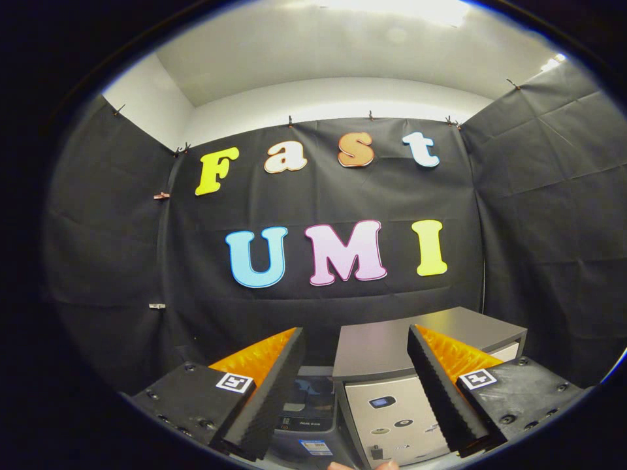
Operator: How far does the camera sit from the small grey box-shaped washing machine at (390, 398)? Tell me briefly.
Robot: Approximately 25.0 centimeters.
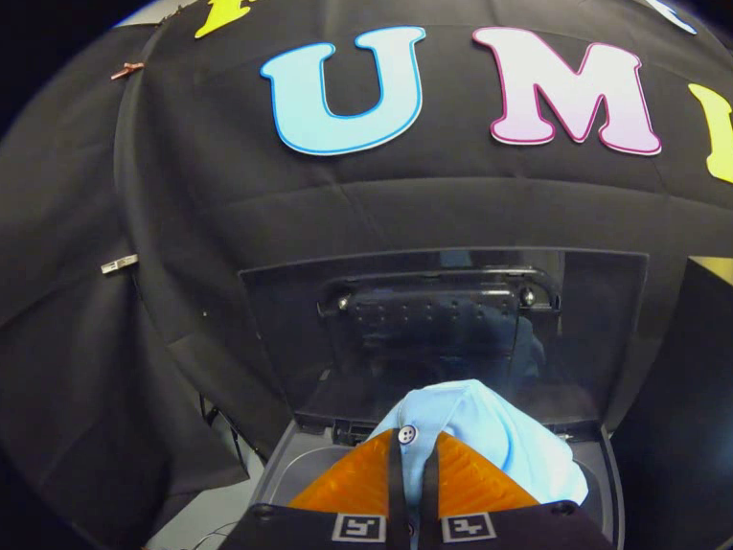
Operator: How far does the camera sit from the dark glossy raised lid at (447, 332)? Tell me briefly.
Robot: Approximately 23.7 centimeters.
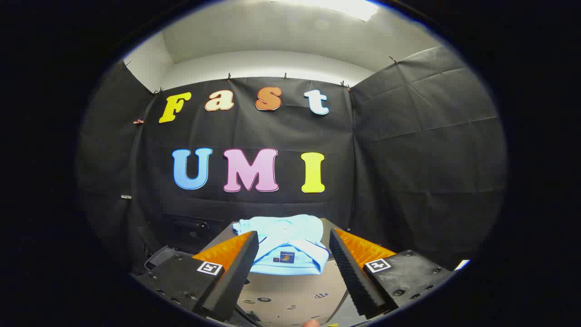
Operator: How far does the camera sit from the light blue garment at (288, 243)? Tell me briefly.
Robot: Approximately 30.1 centimeters.
